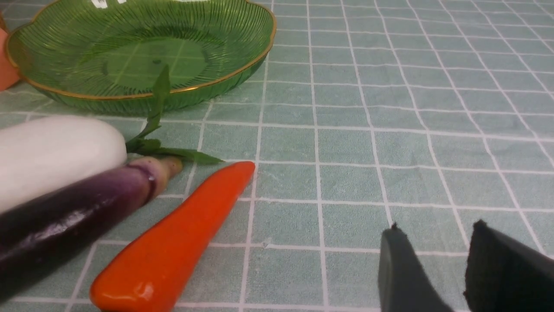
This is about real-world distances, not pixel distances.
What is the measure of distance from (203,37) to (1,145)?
26.3 centimetres

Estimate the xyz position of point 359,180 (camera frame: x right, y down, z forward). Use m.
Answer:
(0.056, 0.013, 0.295)

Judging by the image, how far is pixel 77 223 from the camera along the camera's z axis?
22.7 cm

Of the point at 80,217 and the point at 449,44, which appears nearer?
the point at 80,217

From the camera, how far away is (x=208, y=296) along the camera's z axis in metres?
0.224

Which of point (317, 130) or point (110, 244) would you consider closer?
point (110, 244)

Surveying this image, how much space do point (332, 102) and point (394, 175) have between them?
0.103 m

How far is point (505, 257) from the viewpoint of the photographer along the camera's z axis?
96 millimetres

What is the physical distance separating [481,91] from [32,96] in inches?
16.68

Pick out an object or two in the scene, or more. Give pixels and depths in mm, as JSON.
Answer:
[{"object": "slim dark purple toy eggplant", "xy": [73, 212], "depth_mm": 229}, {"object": "red pointed toy vegetable", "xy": [172, 247], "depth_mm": 207}]

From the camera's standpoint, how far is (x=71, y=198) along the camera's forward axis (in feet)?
0.768

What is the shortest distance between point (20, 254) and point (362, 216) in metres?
0.202

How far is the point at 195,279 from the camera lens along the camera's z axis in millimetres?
232

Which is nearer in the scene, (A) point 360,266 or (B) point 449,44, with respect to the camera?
(A) point 360,266

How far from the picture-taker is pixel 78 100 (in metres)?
0.308

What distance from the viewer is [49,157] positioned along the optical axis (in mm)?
243

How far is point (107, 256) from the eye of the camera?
0.241 meters

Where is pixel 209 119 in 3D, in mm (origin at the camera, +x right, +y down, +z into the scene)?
(-66, -38, 343)
